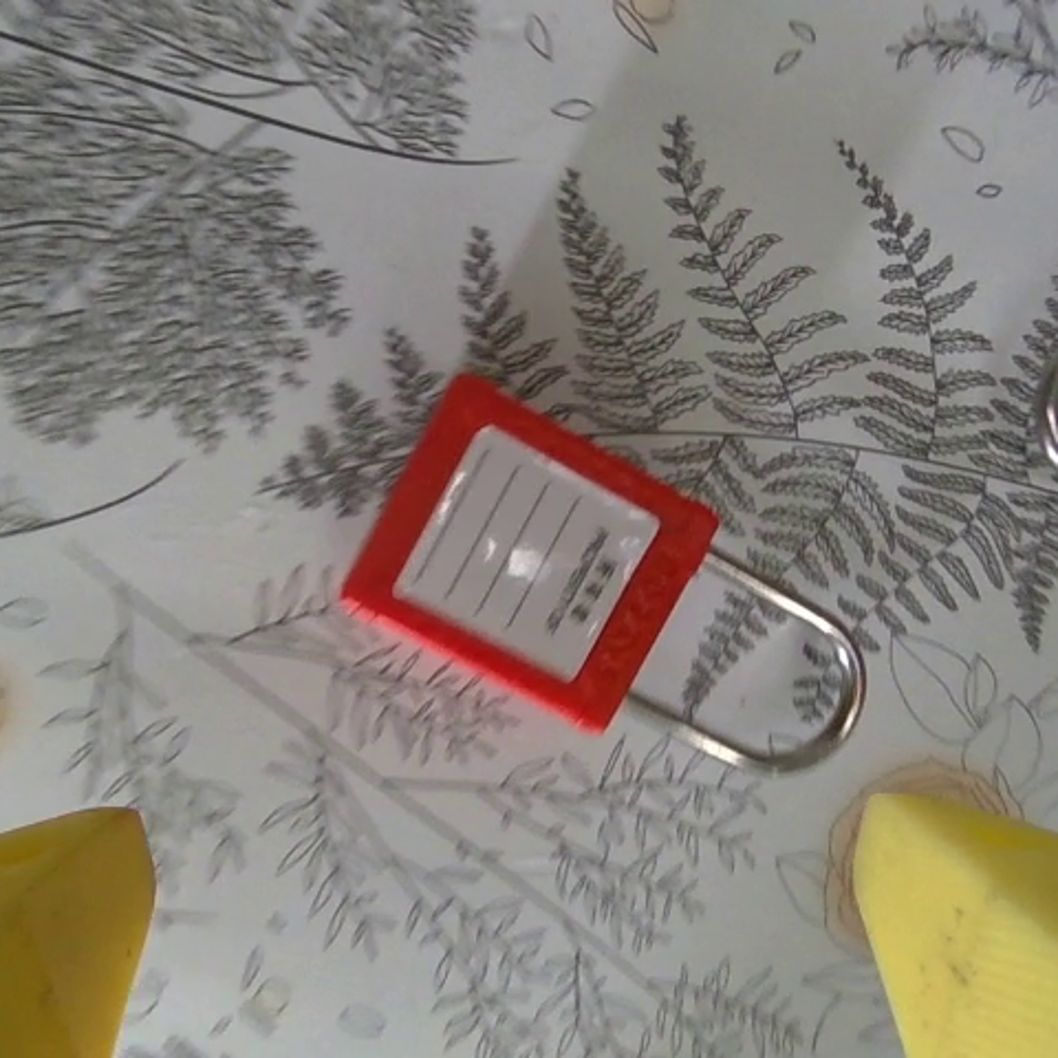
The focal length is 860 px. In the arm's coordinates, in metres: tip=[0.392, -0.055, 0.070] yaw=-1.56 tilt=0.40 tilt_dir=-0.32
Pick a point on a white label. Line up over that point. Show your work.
White label: at (525, 543)
Where the gripper would land: (459, 709)
Error right in the image ~ 0.008 m
Error up in the image ~ 0.030 m
Image right, in the arm's axes = (cos(yaw), sin(yaw)) = (cos(-1.56), sin(-1.56)) = (0.011, -1.000)
Image up, in the arm's axes = (-sin(yaw), cos(yaw)) = (1.000, 0.011)
Move = error right * image right + error up * image up = 0.008 * (0.011, -1.000) + 0.030 * (1.000, 0.011) = (0.030, -0.008) m
New position = tip + move = (0.392, -0.055) + (0.030, -0.008) = (0.422, -0.063) m
Distance to move = sqrt(0.030**2 + (-0.008)**2) = 0.031 m
Already lined up (within 0.02 m)? 0.031 >= 0.02, so no
